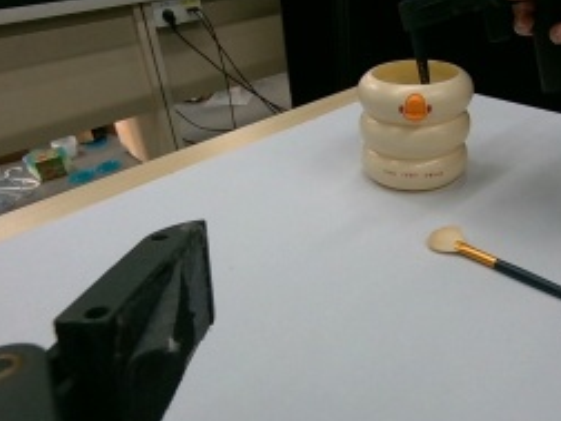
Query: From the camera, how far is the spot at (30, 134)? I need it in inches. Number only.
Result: 58.8
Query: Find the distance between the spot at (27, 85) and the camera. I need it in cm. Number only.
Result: 143.3
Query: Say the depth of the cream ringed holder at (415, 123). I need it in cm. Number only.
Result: 38.8
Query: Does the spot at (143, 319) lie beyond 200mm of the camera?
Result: no
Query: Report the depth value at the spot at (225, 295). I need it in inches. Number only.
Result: 13.7
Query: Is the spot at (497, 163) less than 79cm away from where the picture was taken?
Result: yes
